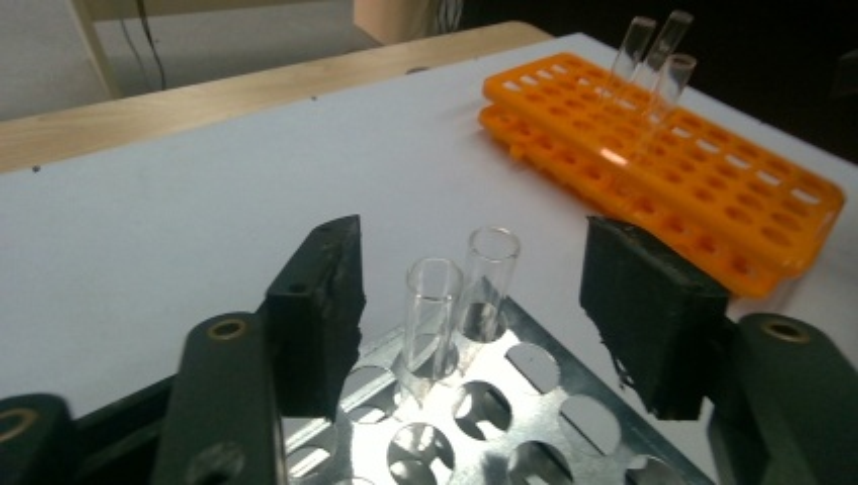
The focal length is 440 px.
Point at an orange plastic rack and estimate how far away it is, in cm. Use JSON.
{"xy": [674, 176], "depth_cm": 28.8}
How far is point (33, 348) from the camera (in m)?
0.200
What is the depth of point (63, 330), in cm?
20.8
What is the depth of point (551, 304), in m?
0.261
